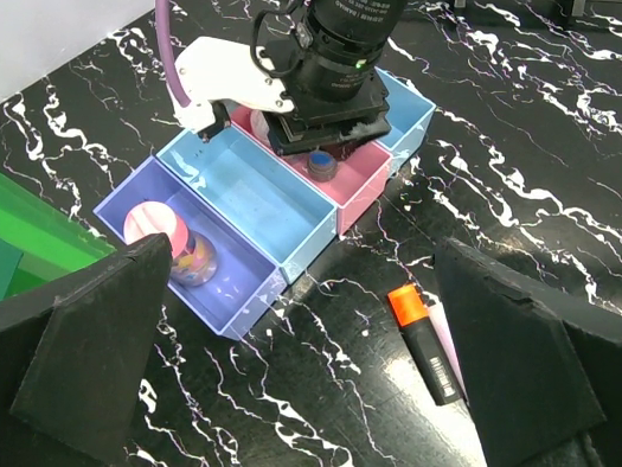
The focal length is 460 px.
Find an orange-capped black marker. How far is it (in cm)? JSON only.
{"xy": [418, 333], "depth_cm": 41.3}
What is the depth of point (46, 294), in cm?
9.2
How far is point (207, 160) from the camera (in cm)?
50.8
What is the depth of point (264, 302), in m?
0.422
